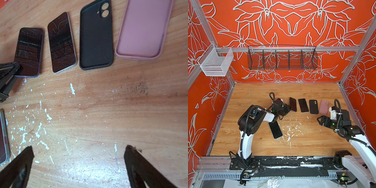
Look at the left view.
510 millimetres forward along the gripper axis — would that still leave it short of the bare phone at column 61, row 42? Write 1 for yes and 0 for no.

0

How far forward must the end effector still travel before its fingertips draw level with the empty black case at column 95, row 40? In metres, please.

About 0.189 metres.

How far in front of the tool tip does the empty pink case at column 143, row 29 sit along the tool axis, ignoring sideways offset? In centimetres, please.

About 15.4 centimetres.

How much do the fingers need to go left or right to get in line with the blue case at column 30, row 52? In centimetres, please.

13.8 centimetres to the left.

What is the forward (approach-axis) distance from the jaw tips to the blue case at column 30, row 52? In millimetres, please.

About 260 millimetres.

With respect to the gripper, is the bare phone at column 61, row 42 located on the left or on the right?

Left.

